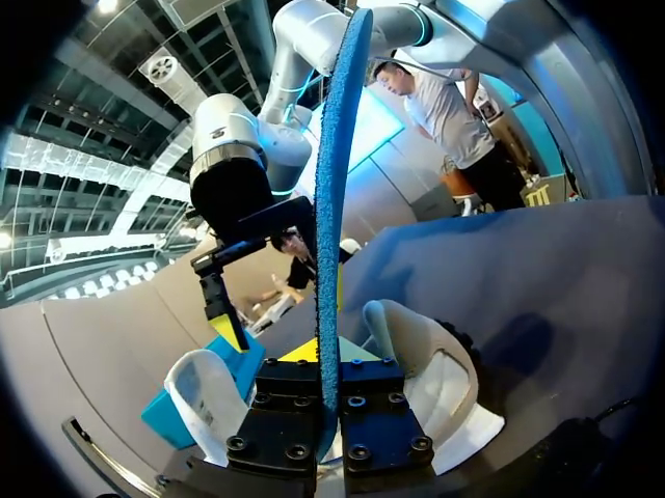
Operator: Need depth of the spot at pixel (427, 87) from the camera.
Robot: 81.3cm
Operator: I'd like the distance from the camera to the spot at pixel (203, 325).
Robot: 208.5cm
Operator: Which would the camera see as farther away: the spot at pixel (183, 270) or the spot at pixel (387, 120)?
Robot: the spot at pixel (183, 270)
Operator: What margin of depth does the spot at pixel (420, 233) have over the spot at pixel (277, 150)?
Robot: 25.0cm
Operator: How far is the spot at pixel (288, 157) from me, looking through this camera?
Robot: 32.1cm
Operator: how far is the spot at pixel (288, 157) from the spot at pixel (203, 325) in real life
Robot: 242.6cm
